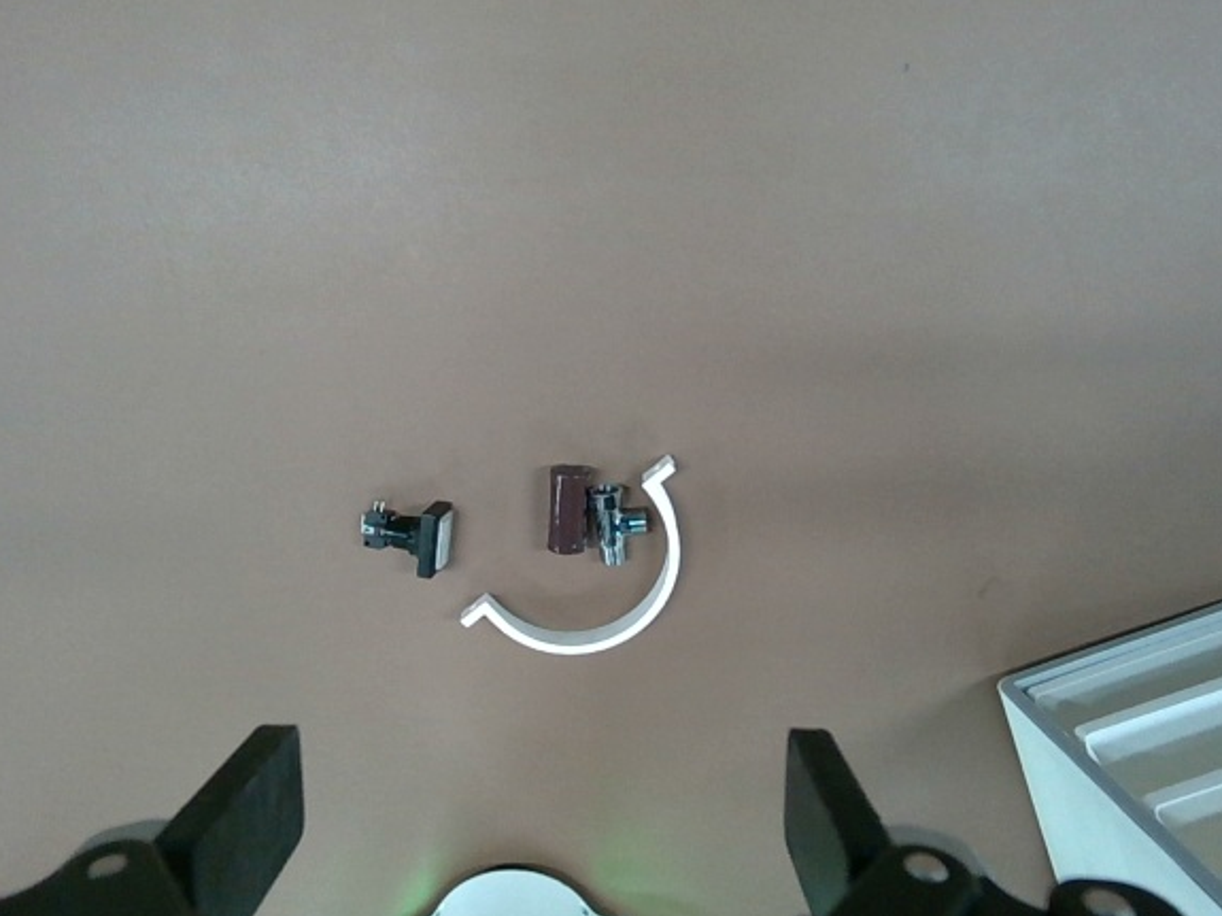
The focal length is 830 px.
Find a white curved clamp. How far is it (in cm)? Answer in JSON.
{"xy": [591, 640], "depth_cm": 62.6}
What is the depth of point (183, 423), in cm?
59.8
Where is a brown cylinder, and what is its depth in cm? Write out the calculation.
Position in the image: (568, 530)
Edges: (569, 553), (571, 466)
Size in the image = √((571 − 569)² + (553 − 466)²) = 87 px
True size ≈ 6.3 cm
Depth = focal length × true size / size in the image = 830 × 6.3 / 87 = 60.1 cm
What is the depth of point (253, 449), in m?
0.60
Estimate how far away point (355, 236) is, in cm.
56.4
